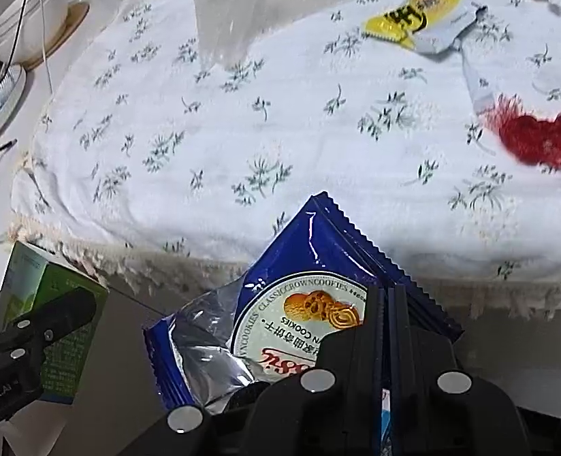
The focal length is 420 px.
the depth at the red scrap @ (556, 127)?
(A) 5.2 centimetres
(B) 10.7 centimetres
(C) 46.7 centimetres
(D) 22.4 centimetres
(D)
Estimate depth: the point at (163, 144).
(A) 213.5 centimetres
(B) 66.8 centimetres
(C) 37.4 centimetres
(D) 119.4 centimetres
(C)
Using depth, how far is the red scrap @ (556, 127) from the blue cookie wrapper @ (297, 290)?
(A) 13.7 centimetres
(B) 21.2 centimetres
(B)
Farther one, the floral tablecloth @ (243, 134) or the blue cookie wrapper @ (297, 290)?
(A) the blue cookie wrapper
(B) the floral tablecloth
(B)
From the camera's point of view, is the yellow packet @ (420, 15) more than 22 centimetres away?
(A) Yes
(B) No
(A)
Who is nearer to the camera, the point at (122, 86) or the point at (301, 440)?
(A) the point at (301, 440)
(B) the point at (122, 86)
(A)
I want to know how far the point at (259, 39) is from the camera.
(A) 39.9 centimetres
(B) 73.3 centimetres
(A)
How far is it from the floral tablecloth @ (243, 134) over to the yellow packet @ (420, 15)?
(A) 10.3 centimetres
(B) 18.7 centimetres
(B)
